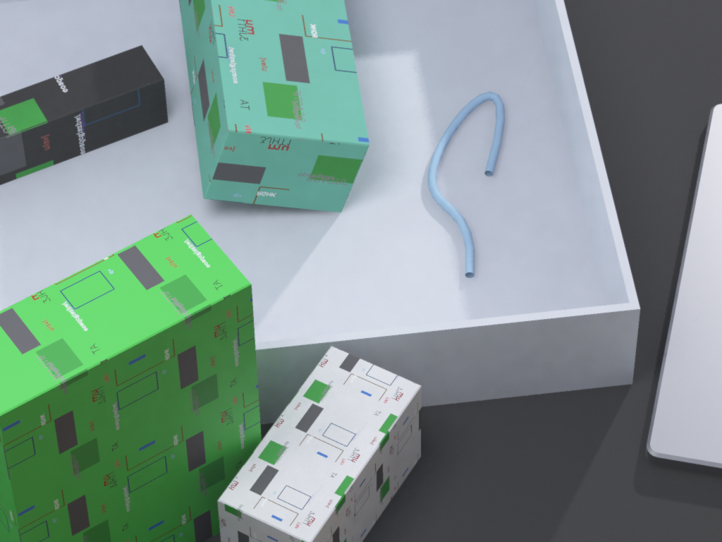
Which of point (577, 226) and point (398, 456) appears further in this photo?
point (577, 226)

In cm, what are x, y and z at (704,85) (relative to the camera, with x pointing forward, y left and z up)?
(193.4, -23.7, 12.9)

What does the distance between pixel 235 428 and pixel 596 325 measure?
0.792ft

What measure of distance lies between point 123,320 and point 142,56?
1.321 feet

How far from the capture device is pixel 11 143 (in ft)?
6.077

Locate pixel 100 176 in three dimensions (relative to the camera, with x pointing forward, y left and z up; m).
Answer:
(1.881, 0.175, 0.064)

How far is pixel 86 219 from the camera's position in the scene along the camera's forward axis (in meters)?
1.856

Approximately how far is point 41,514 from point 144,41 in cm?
49.2

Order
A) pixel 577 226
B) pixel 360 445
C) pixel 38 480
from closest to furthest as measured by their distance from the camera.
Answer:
pixel 38 480 < pixel 360 445 < pixel 577 226

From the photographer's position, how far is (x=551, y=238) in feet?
6.042

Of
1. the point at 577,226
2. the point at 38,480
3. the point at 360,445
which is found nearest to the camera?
the point at 38,480

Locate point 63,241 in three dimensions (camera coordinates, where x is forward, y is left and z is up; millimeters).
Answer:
(1844, 196, 20)

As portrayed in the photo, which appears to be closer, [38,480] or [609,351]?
[38,480]

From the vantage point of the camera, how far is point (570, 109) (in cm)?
186.7

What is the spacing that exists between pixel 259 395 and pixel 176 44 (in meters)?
0.339

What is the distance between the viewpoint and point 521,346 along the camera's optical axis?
172.3 cm

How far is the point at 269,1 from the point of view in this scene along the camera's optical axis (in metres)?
1.874

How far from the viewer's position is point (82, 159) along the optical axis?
6.203 ft

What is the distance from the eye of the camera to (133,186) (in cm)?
187.5

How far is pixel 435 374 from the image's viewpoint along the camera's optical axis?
173.3 cm

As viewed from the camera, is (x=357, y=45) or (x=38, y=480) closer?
(x=38, y=480)

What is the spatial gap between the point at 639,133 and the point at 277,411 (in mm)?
344

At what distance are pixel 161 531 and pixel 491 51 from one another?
18.72 inches
